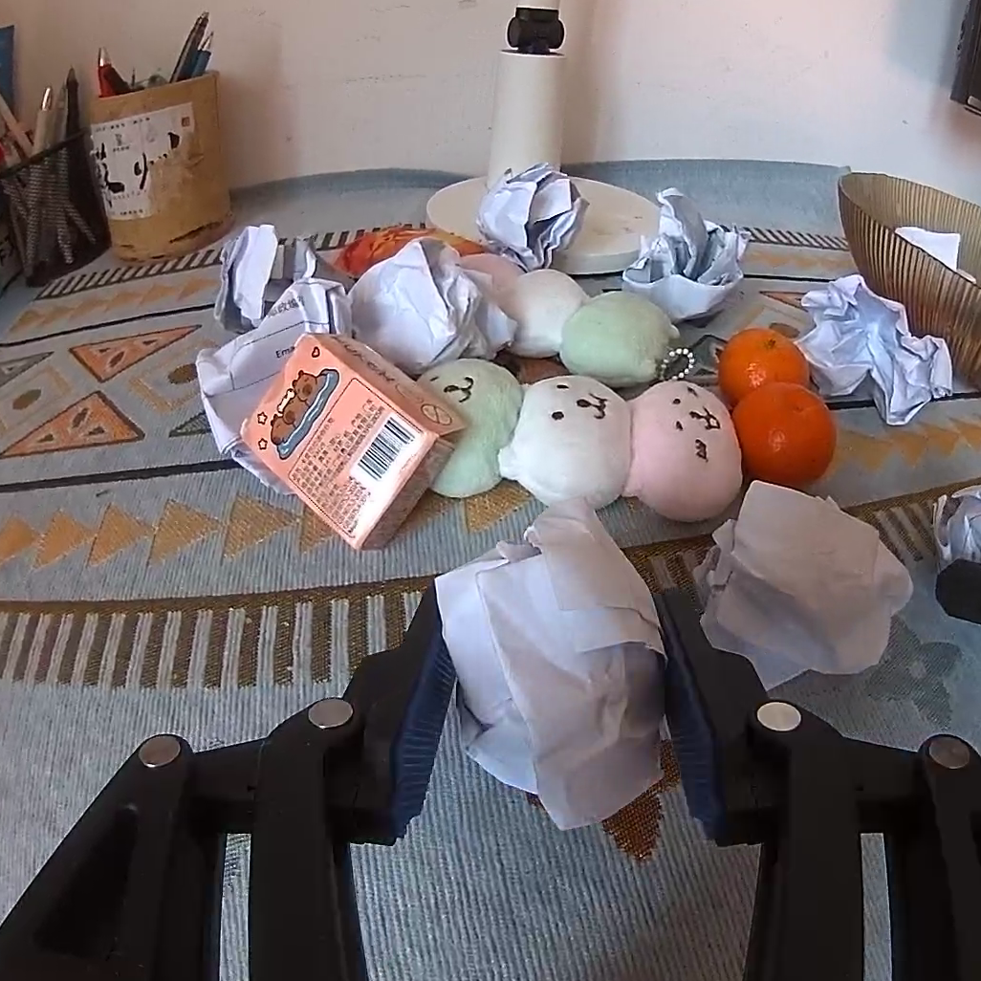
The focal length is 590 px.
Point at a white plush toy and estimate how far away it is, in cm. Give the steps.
Position in the image: (570, 449)
Edge pixels: (517, 420), (629, 466)
Span in pixels = sqrt((629 - 517)^2 + (466 - 420)^2) = 121 px
True span: about 3.7 cm
Depth = focal length * true span / span in pixels = 590 * 3.7 / 121 = 18.0 cm
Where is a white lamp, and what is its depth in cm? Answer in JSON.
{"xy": [528, 87], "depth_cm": 31.6}
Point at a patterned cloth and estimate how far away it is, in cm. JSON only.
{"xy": [71, 583], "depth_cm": 14.3}
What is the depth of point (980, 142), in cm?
46.7
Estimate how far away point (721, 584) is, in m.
0.13
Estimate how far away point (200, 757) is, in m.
0.07
